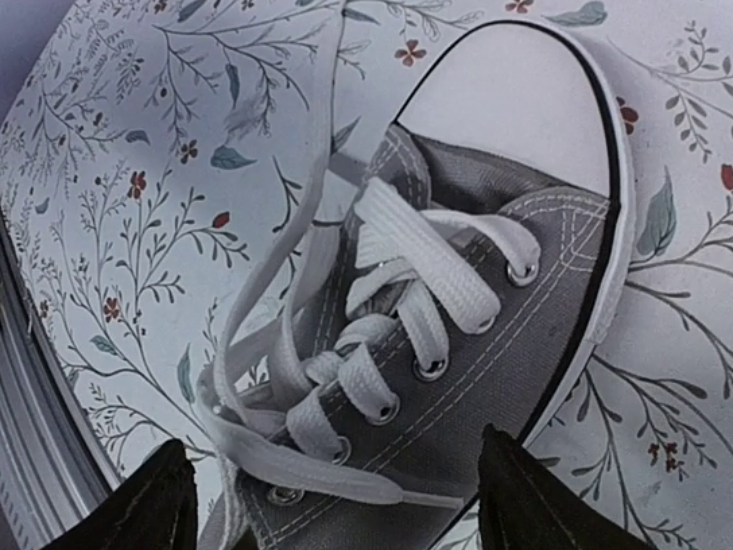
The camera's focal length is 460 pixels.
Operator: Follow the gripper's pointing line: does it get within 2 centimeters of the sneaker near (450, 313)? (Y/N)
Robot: N
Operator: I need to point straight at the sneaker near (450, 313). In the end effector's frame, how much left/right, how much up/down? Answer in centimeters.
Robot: 2.6 centimeters to the right / 2.7 centimeters up
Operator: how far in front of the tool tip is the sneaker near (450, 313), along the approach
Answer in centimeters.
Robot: 2.0 centimeters
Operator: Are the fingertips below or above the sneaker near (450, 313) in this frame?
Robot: below
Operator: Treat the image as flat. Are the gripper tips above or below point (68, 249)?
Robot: below
